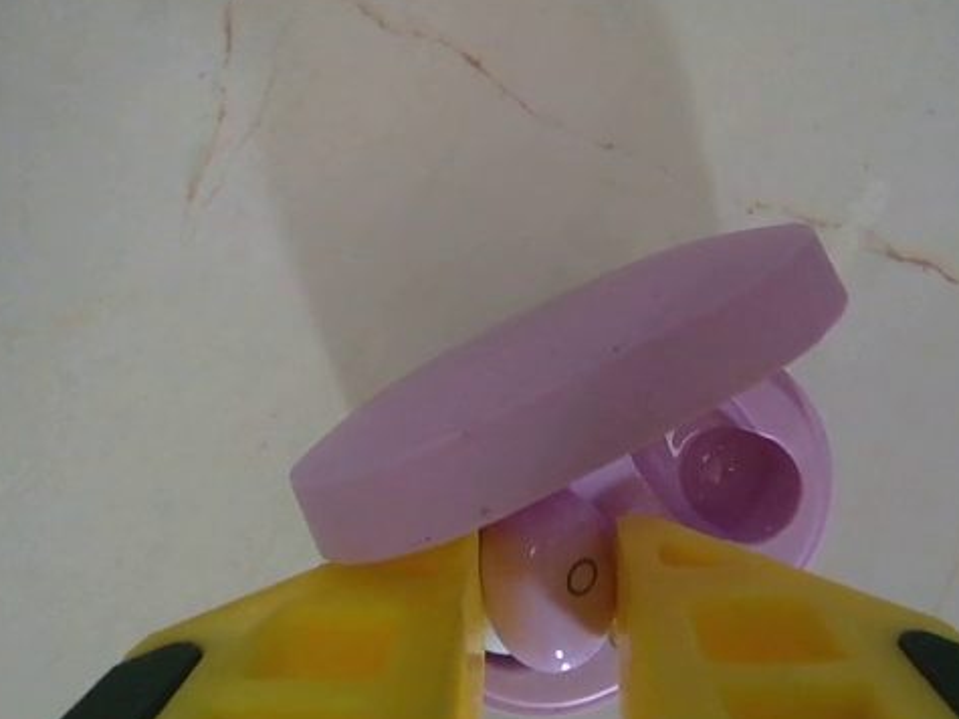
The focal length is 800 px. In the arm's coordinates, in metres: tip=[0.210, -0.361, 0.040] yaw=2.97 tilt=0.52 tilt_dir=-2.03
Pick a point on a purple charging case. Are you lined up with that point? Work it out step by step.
Purple charging case: pixel (586, 394)
Where the gripper would land: (549, 557)
Offset right in the picture ≈ -0.002 m
Offset up in the picture ≈ 0.022 m
Picture right, in the arm's axes = (cos(yaw), sin(yaw)) = (cos(2.97), sin(2.97)) = (-0.985, 0.171)
Picture up, in the arm's axes = (-sin(yaw), cos(yaw)) = (-0.171, -0.985)
Move = offset right * picture right + offset up * picture up = -0.002 * (-0.985, 0.171) + 0.022 * (-0.171, -0.985) = (-0.002, -0.022) m
Target = tip + move = (0.210, -0.361) + (-0.002, -0.022) = (0.208, -0.383) m
Length of the move = sqrt((-0.002)^2 + (-0.022)^2) = 0.022 m
Lined up (within 0.02 m)? 0.022 >= 0.02, so no
